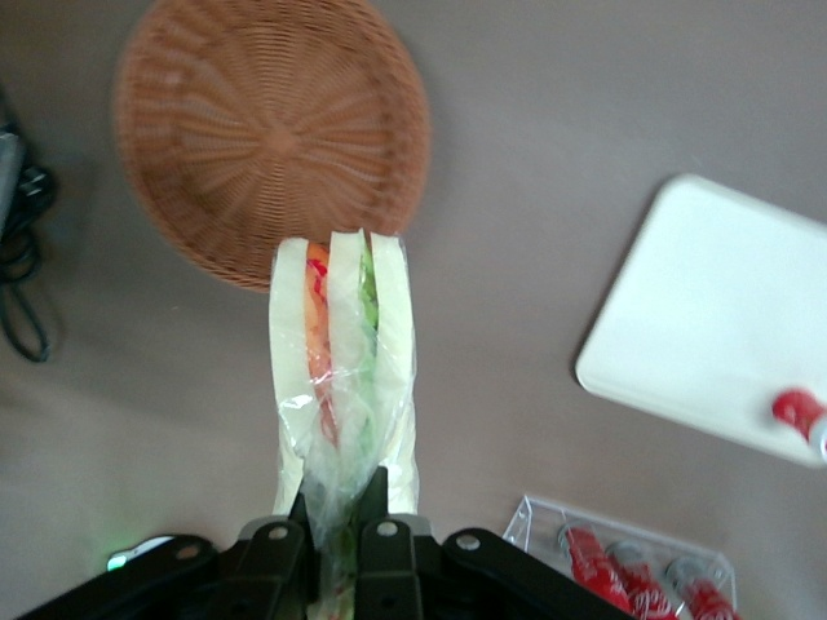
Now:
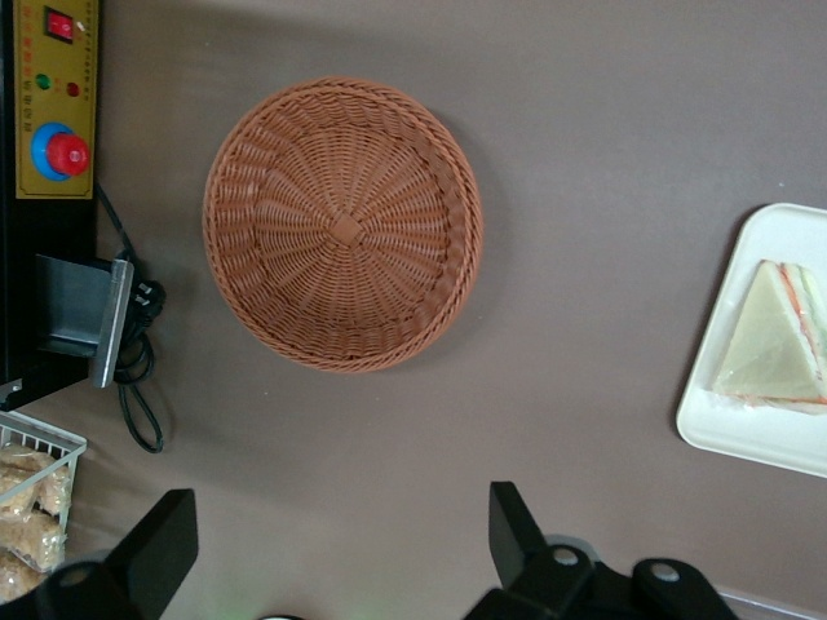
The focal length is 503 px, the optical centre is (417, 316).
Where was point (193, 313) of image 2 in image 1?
[93, 211]
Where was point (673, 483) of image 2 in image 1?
[565, 421]
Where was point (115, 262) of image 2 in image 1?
[1, 138]
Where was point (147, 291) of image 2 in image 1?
[37, 178]
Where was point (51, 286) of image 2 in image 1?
out of view
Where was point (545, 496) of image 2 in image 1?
[451, 428]
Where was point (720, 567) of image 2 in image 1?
[591, 494]
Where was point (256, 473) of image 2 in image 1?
[157, 391]
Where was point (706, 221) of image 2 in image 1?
[629, 184]
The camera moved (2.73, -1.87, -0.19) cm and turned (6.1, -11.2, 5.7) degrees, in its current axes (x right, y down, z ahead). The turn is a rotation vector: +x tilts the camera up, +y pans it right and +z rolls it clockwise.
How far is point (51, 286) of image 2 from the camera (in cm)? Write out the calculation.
Match in image 1: out of view, so can't triangulate
Depth ≈ 54.6 cm
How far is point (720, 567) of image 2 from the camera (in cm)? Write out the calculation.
Match in image 1: (591, 494)
Lens distortion: small
Without the rotation = (591, 494) rotated by (-6.1, 11.2, -5.7) degrees = (745, 552)
Disparity in x = 745 − 720 = 25 px
Pixels from centre = 745 − 417 = 328 px
Depth = (focal length × move right − pixels from centre × move ahead) / disparity = (503 × 2.73 − 328 × (-0.19)) / 25 = (1373.19 − (-62.32)) / 25 = 1435.51 / 25 = 57.4 cm
